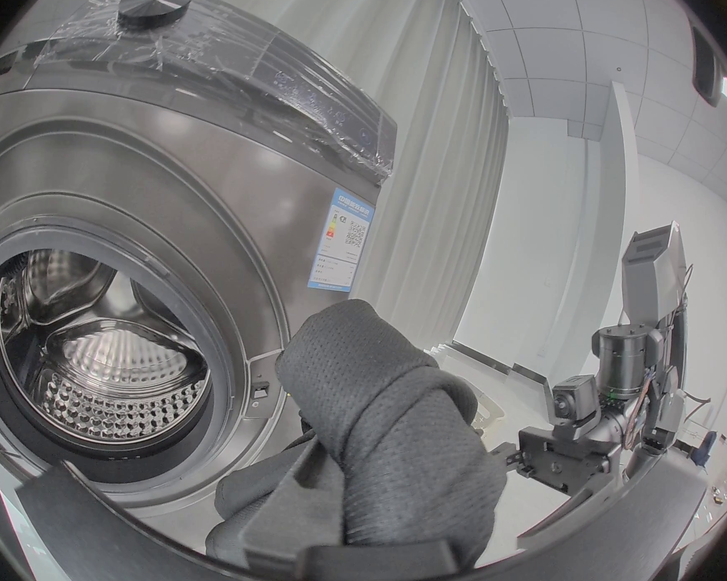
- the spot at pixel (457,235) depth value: 1.488 metres
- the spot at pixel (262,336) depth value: 0.211 metres
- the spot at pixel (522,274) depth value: 1.876 metres
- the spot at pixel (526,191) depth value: 1.793 metres
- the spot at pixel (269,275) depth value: 0.192 metres
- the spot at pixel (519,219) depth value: 1.863 metres
